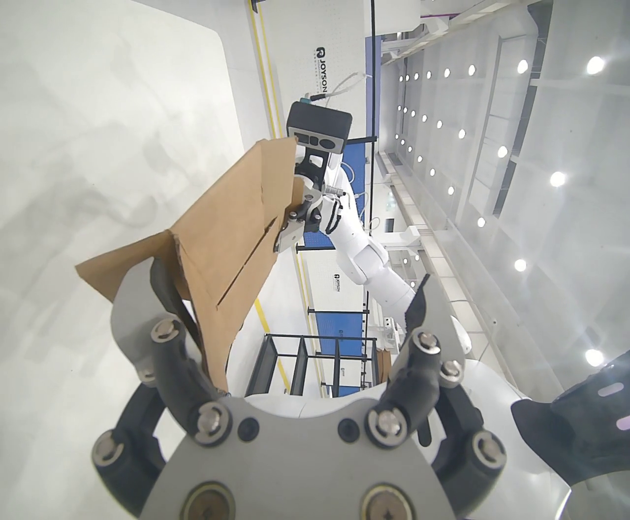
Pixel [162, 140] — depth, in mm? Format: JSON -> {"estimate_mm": 338}
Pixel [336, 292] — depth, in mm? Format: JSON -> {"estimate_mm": 3981}
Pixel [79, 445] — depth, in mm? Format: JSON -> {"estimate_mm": 215}
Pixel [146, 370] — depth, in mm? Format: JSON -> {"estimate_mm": 73}
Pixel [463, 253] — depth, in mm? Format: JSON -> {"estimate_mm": 4921}
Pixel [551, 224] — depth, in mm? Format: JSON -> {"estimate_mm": 3141}
